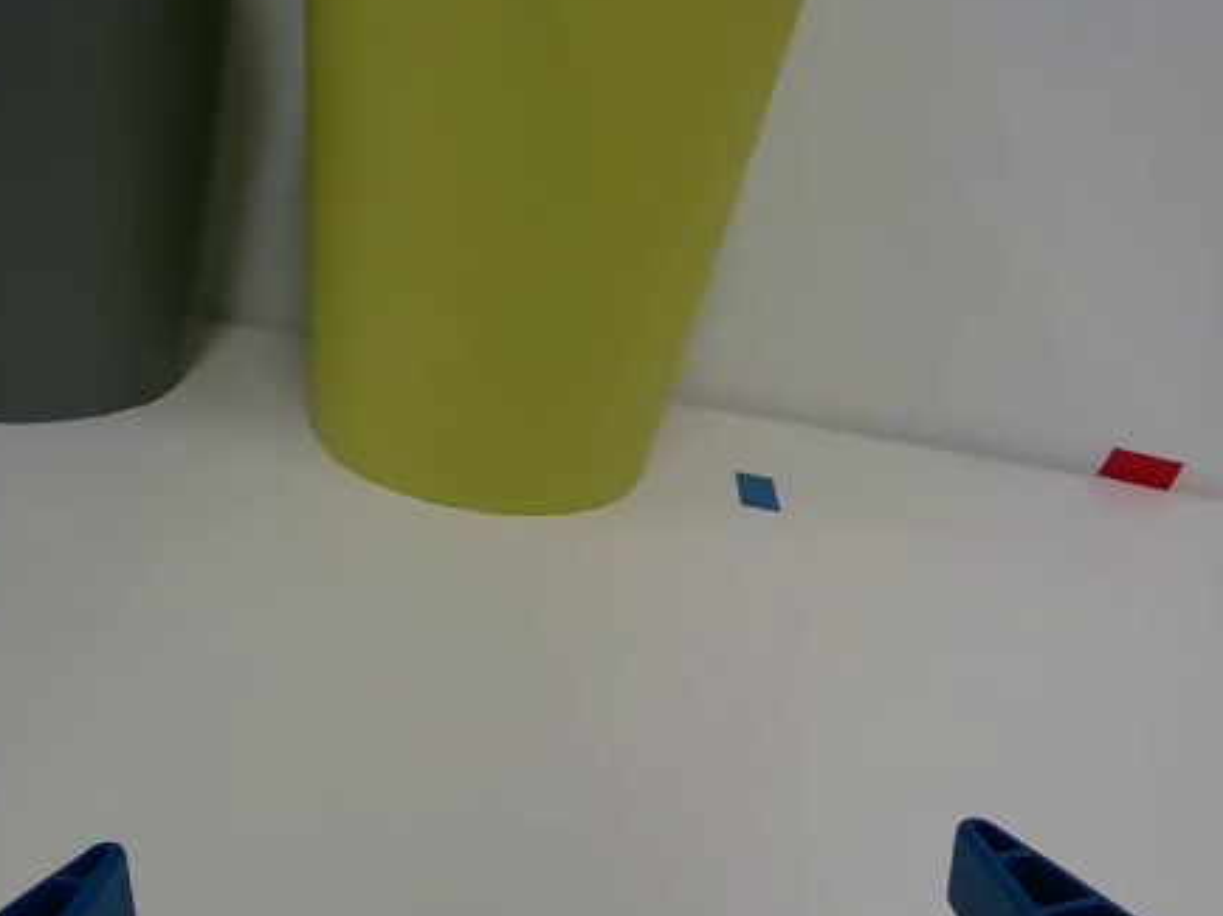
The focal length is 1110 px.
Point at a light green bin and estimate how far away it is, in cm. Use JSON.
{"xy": [525, 162], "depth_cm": 38.2}
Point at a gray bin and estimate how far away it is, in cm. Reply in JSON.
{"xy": [52, 23], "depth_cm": 38.1}
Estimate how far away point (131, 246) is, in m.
0.448
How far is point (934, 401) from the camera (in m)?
0.614
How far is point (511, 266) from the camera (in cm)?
40.4
